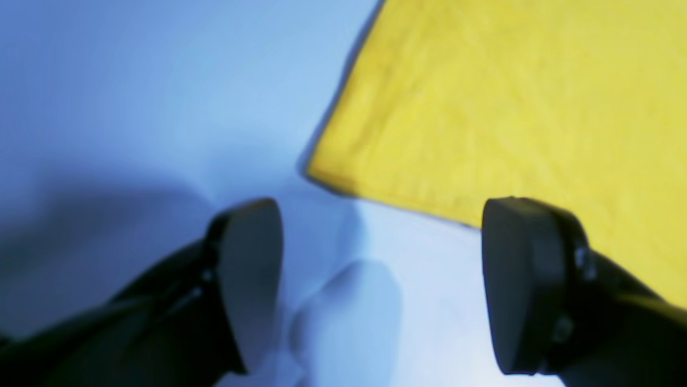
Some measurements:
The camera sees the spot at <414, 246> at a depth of 15.1 centimetres.
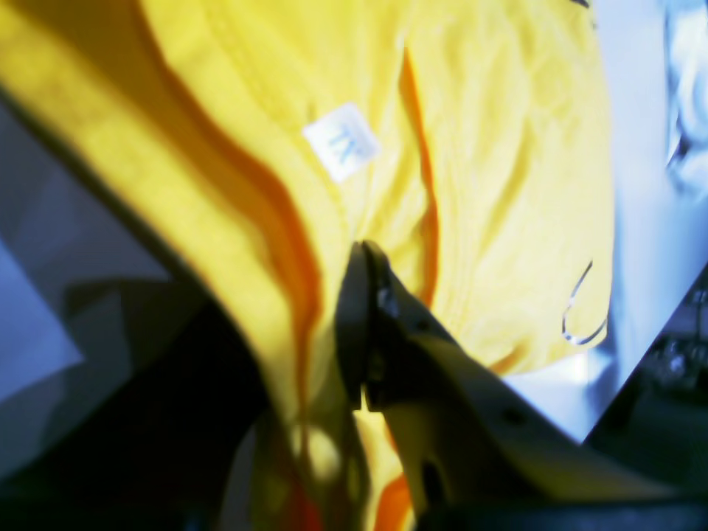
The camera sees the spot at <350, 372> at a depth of 9.5 centimetres.
